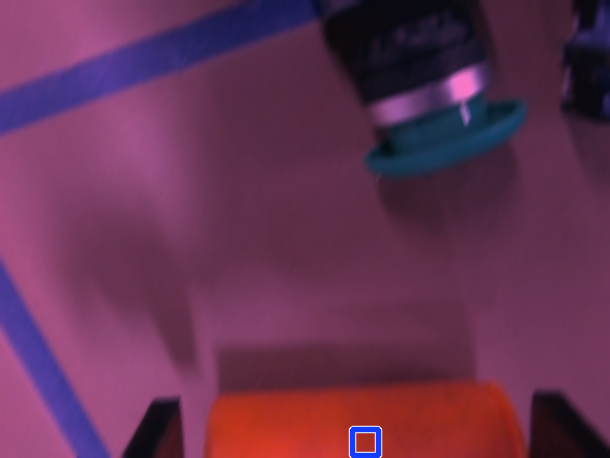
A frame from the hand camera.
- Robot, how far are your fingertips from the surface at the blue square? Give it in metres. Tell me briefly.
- Around 0.018m to the surface at the blue square.
